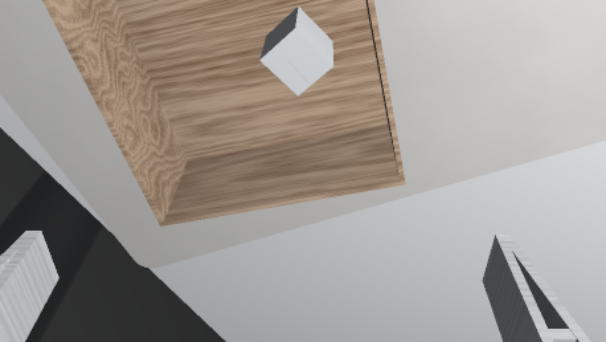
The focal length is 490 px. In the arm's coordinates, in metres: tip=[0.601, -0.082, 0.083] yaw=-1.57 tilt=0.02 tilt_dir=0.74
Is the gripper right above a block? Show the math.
Block: at (298, 52)
Going straight down, the gripper lands at: (295, 60)
Error right in the image: about 0.001 m
Error up in the image: about 0.004 m
Image right, in the arm's axes = (cos(yaw), sin(yaw)) = (cos(-1.57), sin(-1.57)) = (0.001, -1.000)
Image up, in the arm's axes = (-sin(yaw), cos(yaw)) = (1.000, 0.001)
Move = error right * image right + error up * image up = 0.001 * (0.001, -1.000) + 0.004 * (1.000, 0.001) = (0.004, -0.001) m
Goal = tip + move = (0.601, -0.082) + (0.004, -0.001) = (0.605, -0.083) m
Distance to move = sqrt(0.004^2 + (-0.001)^2) = 0.004 m
Lined up (within 0.02 m)? 0.004 < 0.02, so yes
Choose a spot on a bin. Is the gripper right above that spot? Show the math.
Bin: at (209, 72)
Going straight down, the gripper lands at: (295, 60)
Error right in the image: about -0.047 m
Error up in the image: about -0.022 m
Image right, in the arm's axes = (cos(yaw), sin(yaw)) = (cos(-1.57), sin(-1.57)) = (0.001, -1.000)
Image up, in the arm's axes = (-sin(yaw), cos(yaw)) = (1.000, 0.001)
Move = error right * image right + error up * image up = -0.047 * (0.001, -1.000) + (-0.022) * (1.000, 0.001) = (-0.022, 0.047) m
Goal = tip + move = (0.601, -0.082) + (-0.022, 0.047) = (0.579, -0.035) m
Distance to move = sqrt((-0.022)^2 + 0.047^2) = 0.052 m
Lined up (within 0.02 m)? 0.052 >= 0.02, so no
